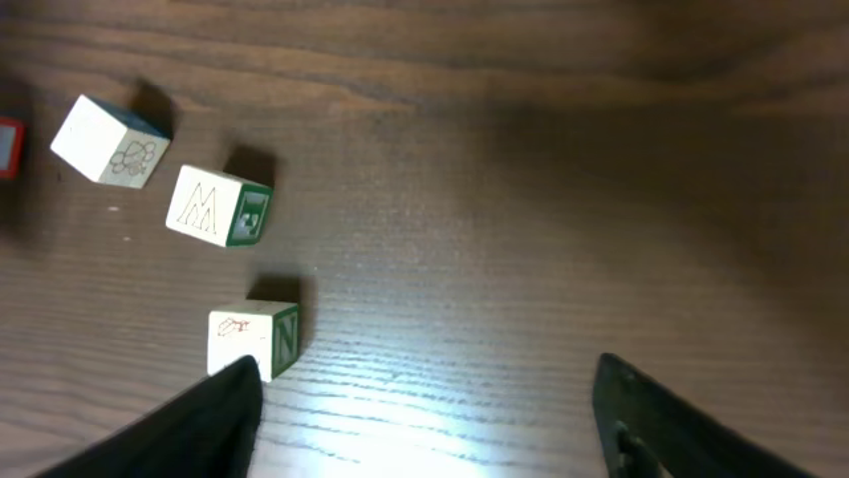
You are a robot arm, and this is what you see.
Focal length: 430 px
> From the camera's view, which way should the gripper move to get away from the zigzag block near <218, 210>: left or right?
right
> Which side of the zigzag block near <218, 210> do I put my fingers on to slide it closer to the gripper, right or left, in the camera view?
left
